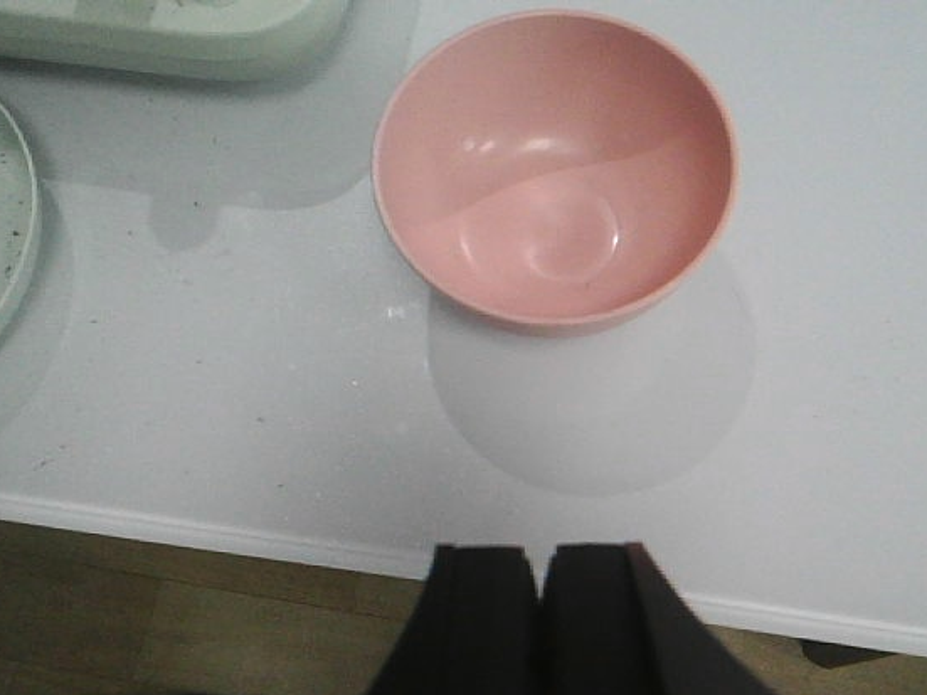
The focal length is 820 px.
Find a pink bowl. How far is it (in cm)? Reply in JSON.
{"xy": [554, 152], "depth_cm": 36.3}
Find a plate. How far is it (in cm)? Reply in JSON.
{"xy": [15, 202], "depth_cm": 36.0}
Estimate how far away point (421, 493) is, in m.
0.323
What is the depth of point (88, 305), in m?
0.350
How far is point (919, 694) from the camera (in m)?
1.004
